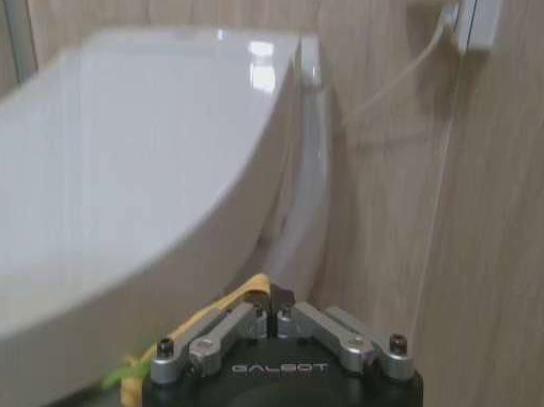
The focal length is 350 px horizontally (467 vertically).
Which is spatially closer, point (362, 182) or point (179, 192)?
point (179, 192)

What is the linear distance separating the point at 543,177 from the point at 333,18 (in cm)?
47.9

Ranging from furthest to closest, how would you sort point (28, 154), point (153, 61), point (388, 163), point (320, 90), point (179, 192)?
point (388, 163)
point (320, 90)
point (153, 61)
point (28, 154)
point (179, 192)

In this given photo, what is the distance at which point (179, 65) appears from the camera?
1.541 feet

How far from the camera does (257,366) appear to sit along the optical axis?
0.138m

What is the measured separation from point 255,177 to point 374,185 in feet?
1.728

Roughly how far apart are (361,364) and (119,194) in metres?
0.269

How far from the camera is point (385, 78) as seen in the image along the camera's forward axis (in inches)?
29.90

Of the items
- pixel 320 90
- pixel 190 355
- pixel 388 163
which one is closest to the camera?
pixel 190 355

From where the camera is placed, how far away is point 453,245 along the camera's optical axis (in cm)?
66.8

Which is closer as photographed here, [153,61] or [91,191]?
[91,191]

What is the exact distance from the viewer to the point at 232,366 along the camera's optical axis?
138 mm

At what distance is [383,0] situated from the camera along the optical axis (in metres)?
0.716

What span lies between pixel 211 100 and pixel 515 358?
1.392ft

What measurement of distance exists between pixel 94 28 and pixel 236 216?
75.5 cm

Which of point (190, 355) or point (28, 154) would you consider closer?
point (190, 355)

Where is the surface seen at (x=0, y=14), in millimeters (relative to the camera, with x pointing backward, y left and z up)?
(-876, 727, 380)

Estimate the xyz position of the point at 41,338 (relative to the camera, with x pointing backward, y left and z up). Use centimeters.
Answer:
(-20.9, 14.5, -6.3)

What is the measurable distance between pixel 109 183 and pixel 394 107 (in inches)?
24.86

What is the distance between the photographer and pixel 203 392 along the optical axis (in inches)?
4.84

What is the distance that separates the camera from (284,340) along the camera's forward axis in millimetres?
157

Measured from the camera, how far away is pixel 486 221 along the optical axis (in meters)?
0.529

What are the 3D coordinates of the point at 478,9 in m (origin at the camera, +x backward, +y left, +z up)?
(-0.562, -0.330, 0.235)
